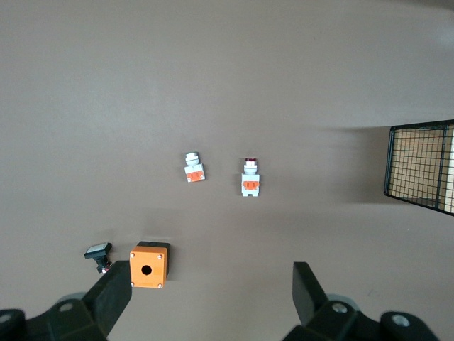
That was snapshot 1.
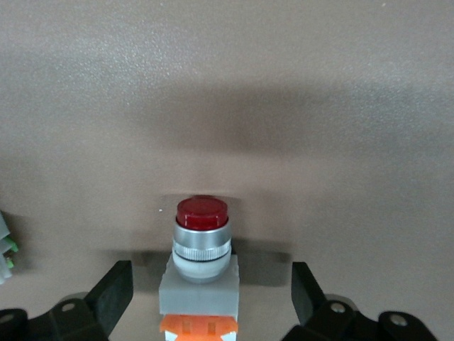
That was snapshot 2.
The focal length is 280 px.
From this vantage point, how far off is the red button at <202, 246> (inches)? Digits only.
4.7
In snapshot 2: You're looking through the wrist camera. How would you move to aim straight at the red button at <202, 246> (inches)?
left by 0.0, up by 1.4
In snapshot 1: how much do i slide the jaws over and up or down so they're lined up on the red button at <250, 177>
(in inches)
right by 2.2, up by 0.6
